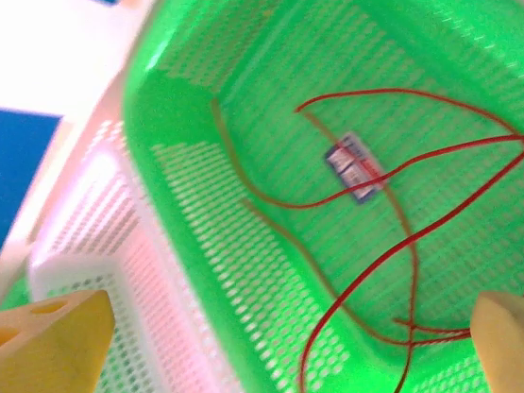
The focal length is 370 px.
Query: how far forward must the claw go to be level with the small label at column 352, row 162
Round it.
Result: 8 inches
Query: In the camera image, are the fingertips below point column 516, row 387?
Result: No
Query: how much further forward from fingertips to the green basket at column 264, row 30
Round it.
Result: 12 inches
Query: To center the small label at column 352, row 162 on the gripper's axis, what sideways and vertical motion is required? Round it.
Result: Right by 2 inches, then down by 2 inches
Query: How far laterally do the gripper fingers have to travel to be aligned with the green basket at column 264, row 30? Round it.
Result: Left by 1 inch
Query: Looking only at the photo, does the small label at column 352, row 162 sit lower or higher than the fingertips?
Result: Higher
